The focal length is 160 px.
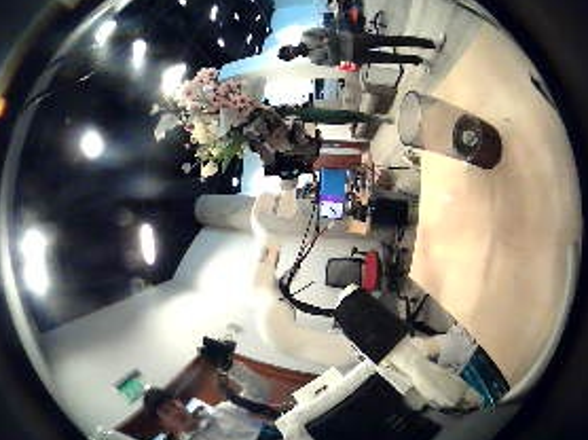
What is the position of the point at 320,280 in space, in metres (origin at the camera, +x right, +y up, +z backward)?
(0.390, -0.879, -2.227)

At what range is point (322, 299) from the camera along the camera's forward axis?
6.579ft

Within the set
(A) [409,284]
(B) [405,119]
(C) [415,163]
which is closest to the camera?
(B) [405,119]

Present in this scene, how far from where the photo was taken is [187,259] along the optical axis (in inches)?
102.27

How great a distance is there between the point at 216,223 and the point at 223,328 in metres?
2.000

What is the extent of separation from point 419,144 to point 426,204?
1.345ft

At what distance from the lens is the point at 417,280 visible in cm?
52.7

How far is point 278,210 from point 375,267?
5.307 feet

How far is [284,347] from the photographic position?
30.4 cm

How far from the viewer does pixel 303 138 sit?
31.8 cm

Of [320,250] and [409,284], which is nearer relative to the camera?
[409,284]

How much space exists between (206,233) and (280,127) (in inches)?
133.21

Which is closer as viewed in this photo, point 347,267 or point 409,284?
point 409,284

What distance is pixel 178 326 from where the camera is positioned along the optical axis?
4.762 feet

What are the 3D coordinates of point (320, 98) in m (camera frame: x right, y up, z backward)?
(0.719, 3.232, -3.590)

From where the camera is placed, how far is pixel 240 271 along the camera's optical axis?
234.4cm

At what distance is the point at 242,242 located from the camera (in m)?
2.843

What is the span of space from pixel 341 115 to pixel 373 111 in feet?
10.333

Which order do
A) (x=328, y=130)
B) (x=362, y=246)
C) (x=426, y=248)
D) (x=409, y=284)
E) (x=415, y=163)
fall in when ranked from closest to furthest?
(x=426, y=248) → (x=415, y=163) → (x=409, y=284) → (x=362, y=246) → (x=328, y=130)

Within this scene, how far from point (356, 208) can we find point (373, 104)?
2388 mm

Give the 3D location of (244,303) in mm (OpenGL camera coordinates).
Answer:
(-658, -1111, -1908)

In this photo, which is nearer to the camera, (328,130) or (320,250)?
(320,250)

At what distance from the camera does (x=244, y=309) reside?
1.825 metres
